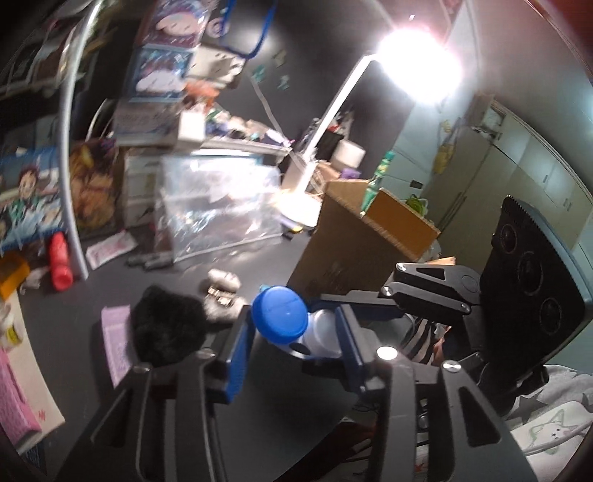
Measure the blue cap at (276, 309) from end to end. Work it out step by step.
True size: about 2.9 cm
Opposite edges: (262, 292), (298, 338)
Size in the image = sqrt((298 - 262)^2 + (338 - 292)^2) = 58 px
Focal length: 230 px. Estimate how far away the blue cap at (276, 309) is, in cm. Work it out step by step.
Depth = focal length * true size / size in the image = 230 * 2.9 / 58 = 11.5 cm
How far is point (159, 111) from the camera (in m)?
0.23
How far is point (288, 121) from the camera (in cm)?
59.1
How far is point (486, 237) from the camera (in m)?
1.96
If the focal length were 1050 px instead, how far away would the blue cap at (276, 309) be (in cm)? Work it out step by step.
Depth = focal length * true size / size in the image = 1050 * 2.9 / 58 = 52.5 cm
